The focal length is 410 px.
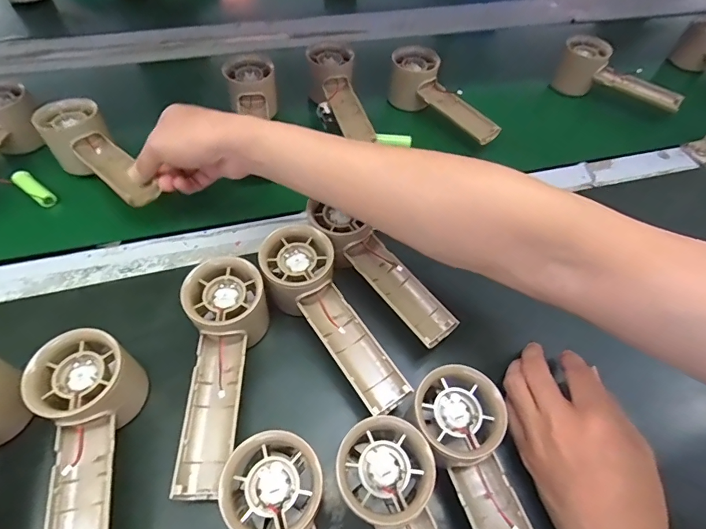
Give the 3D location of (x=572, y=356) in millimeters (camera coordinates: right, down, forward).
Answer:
(162, 68, 306)

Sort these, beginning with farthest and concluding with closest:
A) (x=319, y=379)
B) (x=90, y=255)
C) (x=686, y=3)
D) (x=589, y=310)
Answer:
(x=686, y=3)
(x=90, y=255)
(x=319, y=379)
(x=589, y=310)

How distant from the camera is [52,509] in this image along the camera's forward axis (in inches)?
9.50

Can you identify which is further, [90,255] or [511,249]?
[90,255]

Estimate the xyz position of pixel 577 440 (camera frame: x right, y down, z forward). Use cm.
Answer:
(13.6, 10.7, 25.1)

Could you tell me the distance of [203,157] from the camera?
322mm

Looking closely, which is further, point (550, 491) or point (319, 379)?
point (319, 379)

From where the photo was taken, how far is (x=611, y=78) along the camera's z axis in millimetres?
539

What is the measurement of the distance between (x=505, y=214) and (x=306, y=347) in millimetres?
184

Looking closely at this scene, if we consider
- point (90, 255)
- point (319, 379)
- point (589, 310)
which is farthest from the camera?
point (90, 255)

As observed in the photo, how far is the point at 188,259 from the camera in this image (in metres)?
0.38

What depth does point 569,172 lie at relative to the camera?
46.8 cm

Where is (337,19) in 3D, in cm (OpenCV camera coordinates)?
(-2.4, -38.1, 64.1)

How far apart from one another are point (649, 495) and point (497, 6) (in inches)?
30.59

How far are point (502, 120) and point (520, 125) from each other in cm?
2.9

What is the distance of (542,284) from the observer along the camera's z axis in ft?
0.82

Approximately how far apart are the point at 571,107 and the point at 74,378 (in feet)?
2.14

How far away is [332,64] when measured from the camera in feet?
1.62

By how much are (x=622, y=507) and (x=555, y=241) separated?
0.525ft

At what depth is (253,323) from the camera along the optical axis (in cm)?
32.5

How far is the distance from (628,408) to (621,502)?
17.7 cm

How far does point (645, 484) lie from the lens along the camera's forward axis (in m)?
0.24

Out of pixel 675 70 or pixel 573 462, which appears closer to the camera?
pixel 573 462
